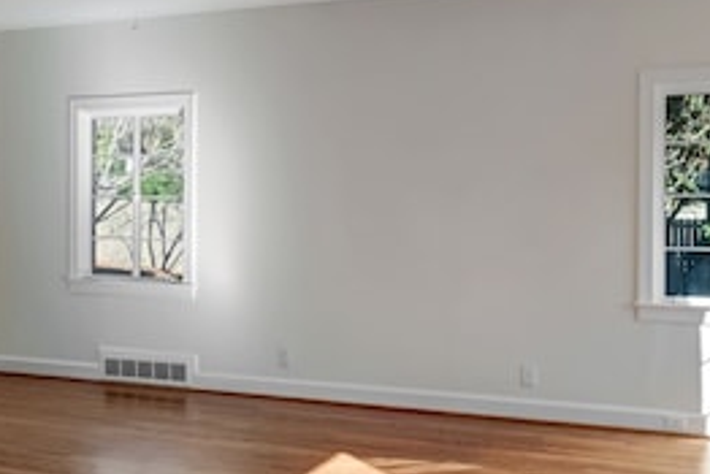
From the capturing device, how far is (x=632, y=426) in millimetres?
4726

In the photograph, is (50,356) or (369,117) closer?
(369,117)

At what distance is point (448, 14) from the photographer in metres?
5.19

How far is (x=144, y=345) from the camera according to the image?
6.38 metres

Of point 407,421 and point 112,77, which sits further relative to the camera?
point 112,77

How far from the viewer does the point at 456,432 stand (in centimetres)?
485

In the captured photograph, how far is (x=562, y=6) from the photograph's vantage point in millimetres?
4838

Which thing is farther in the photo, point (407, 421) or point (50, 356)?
point (50, 356)

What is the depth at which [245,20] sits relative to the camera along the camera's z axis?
5.92m

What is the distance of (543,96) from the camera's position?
4.91 meters

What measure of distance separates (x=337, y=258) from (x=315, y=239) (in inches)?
8.3

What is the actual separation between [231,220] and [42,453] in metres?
2.00

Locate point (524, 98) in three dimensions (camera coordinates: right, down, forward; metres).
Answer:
(1.08, -0.87, 4.97)

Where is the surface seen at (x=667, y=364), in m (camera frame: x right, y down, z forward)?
(1.86, 0.75, 4.62)

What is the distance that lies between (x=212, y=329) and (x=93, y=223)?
1.42 meters

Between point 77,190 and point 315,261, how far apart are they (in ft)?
7.17

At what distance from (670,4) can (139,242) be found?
4212 mm

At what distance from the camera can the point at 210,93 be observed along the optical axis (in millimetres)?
6063

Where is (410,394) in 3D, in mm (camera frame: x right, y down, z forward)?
(395, 1025, 5399)

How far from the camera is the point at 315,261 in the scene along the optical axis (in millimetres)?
5693

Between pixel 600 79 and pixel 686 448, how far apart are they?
86.3 inches
